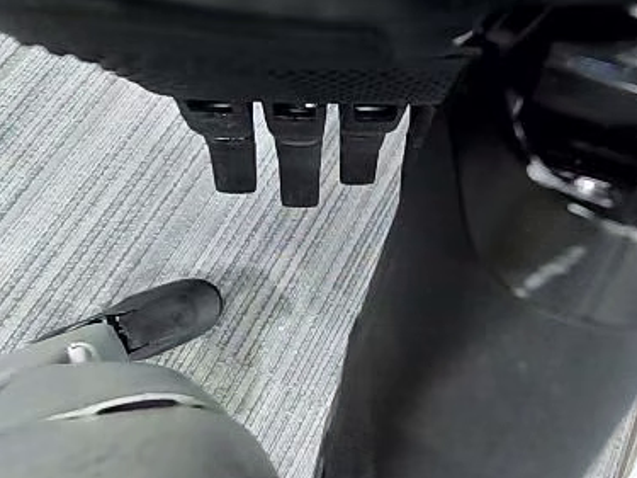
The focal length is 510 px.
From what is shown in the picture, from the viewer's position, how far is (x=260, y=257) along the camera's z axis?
675 mm

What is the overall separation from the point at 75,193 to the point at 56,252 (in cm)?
7.2

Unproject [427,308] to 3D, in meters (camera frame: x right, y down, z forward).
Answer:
(0.015, 0.009, 0.069)

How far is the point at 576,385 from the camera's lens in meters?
0.064

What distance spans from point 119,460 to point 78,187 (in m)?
0.552

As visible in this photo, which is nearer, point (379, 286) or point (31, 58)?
point (379, 286)

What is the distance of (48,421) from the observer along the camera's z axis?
0.541ft

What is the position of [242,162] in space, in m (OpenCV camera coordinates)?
(-0.024, -0.025, 0.166)

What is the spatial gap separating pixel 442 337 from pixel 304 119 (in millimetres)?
85

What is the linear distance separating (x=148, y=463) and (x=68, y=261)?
0.536 meters

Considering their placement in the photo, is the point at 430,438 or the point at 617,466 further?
the point at 617,466

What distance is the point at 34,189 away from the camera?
0.620 metres

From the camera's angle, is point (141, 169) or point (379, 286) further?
point (141, 169)

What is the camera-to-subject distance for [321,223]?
0.698m

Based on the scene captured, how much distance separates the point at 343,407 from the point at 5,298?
62.0 centimetres

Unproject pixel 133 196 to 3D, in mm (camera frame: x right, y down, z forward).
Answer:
(-226, -53, 645)

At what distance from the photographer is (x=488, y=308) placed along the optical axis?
63mm

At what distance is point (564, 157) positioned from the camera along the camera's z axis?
0.059 metres

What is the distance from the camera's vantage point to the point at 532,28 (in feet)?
0.190

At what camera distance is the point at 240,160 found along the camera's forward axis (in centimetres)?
16.5

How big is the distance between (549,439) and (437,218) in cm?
3.3
